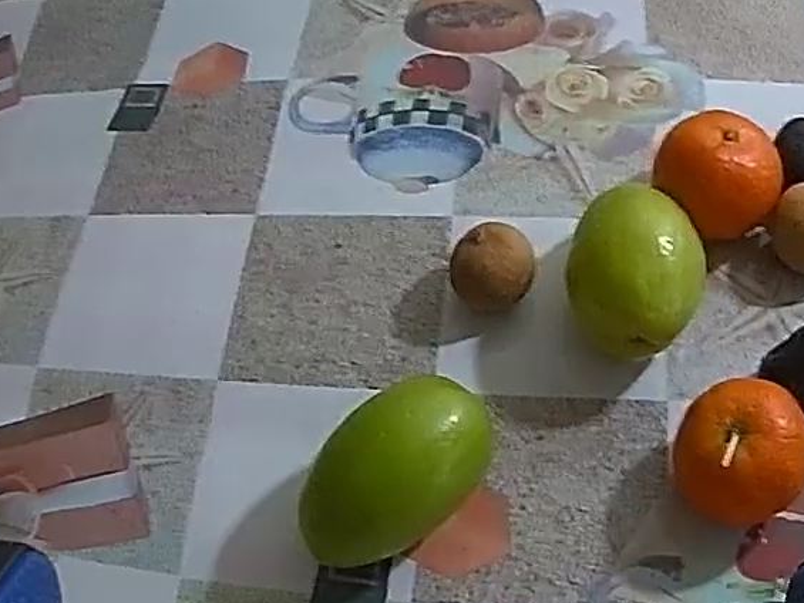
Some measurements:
Q1. Is the width of the green fruit at (x=387, y=475) above 20 mm?
A1. yes

Q2. Depth of the green fruit at (x=387, y=475) from the viewer?
A2. 209 mm

Q3. How long would the green fruit at (x=387, y=475) be if I held it up to a ruler?
A3. 57 mm

